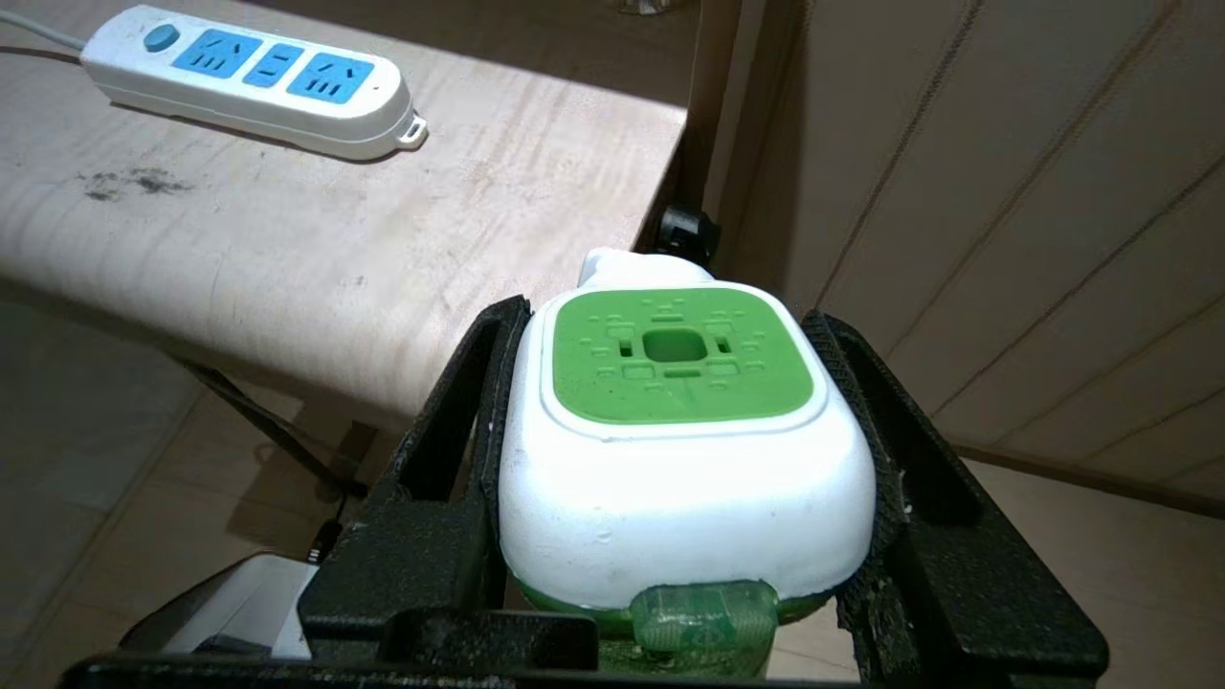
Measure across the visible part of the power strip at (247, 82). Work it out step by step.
Physical span ≈ 16.3 cm
Edge pixels: (84, 47), (423, 121)
Apparent span = √((423 − 84)² + (121 − 47)²) = 347 px
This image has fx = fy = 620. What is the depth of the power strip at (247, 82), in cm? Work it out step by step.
Depth = focal length × physical span / apparent span = 620 × 16.3 / 347 = 29.1 cm
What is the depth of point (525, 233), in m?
0.280
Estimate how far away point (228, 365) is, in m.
0.280
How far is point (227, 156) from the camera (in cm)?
30.9
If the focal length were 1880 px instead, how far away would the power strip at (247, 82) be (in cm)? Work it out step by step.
Depth = focal length × physical span / apparent span = 1880 × 16.3 / 347 = 88.3 cm
